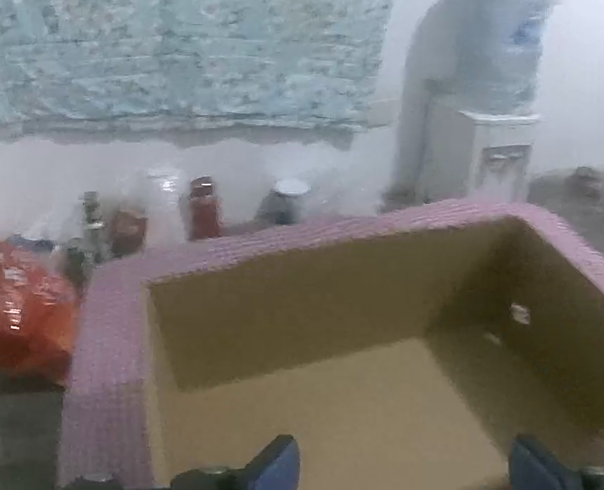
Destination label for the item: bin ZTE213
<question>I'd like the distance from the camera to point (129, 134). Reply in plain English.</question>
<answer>Around 138.9cm.</answer>
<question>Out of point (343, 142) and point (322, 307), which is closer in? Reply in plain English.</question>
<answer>It's point (322, 307).</answer>
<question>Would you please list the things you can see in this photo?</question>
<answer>I can see an open box, a pink checked cloth, a water dispenser, a patterned curtain, a red plastic bag and several bottles and containers.</answer>
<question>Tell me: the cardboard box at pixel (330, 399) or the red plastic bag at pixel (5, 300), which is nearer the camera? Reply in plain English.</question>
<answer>The cardboard box is closest.</answer>
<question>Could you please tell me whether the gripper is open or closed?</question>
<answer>The gripper appears to be open, with its two fingers set well apart.</answer>
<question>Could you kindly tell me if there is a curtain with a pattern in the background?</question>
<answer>Yes, there is.</answer>
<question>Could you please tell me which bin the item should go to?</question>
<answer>Bin ZTE213.</answer>
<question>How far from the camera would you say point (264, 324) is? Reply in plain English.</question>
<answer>It's roughly 41.5cm from the lens.</answer>
